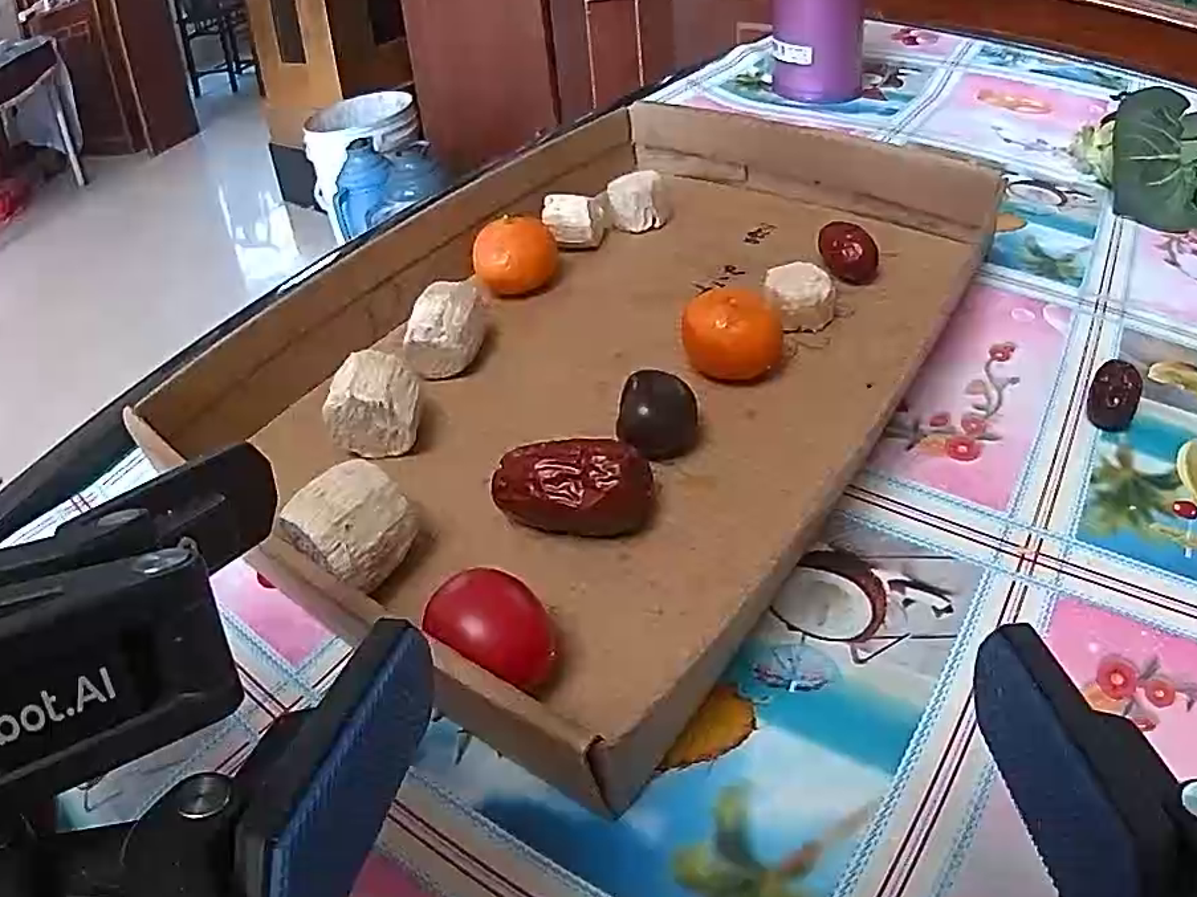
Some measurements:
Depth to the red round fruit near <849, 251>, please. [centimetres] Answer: Roughly 31.9 centimetres from the viewpoint.
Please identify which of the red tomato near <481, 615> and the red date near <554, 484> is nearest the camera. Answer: Looks like the red tomato.
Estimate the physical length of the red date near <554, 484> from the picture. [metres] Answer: About 0.046 metres, I think.
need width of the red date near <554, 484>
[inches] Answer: 1.0 inches
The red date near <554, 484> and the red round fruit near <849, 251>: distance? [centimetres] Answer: approx 16.6 centimetres
